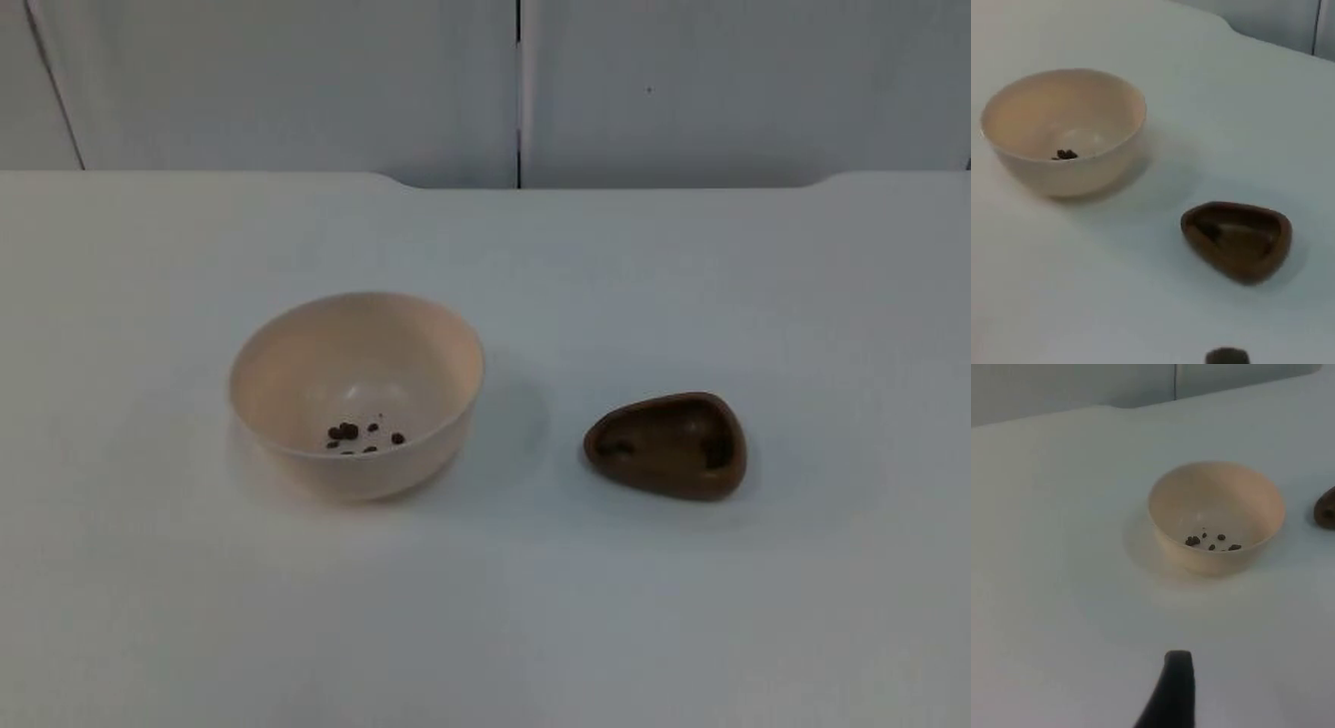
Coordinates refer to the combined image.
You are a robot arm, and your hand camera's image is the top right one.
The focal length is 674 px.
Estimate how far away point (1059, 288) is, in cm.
53.7
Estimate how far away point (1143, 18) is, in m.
0.87
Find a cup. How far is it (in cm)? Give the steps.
Pixel: (1236, 240)
Opposite edges: (1182, 232), (1287, 252)
Span in pixels = sqrt((1287 - 1182)^2 + (252 - 232)^2) = 107 px
Actual span ≈ 9.0 cm
Depth = focal length * actual span / span in pixels = 674 * 9.0 / 107 = 56.7 cm
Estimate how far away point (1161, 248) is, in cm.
56.9
